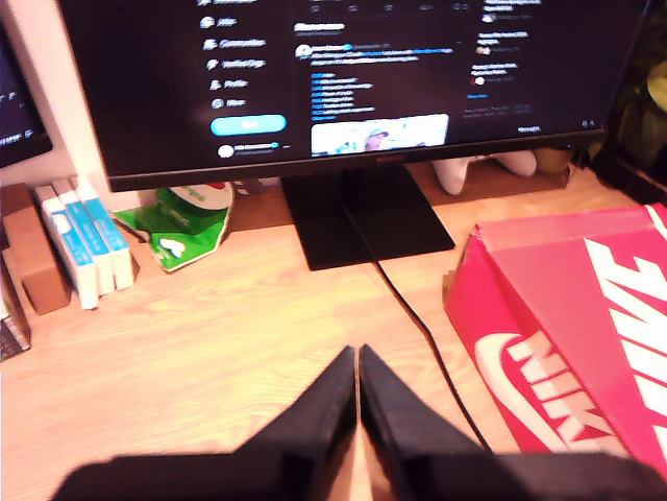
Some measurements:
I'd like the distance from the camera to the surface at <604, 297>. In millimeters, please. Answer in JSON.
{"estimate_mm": 388}

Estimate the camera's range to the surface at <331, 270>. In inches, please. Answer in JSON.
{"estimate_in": 21}

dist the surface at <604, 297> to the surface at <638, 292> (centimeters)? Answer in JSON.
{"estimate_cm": 3}

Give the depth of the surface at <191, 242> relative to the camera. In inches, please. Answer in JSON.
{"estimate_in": 21}

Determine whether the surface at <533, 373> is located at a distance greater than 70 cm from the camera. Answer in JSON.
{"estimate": false}

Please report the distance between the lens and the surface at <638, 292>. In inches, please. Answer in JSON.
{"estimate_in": 16}

